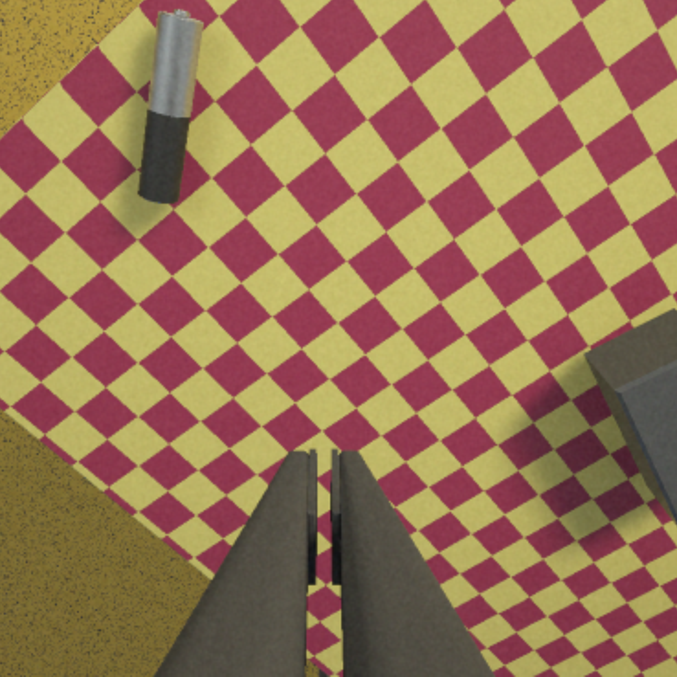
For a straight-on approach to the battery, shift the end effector four centimetres left and five centimetres up.
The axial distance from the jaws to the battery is seven centimetres.
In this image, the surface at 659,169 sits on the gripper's right.
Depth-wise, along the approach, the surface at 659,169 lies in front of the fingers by nine centimetres.
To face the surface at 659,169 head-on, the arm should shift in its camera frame up.
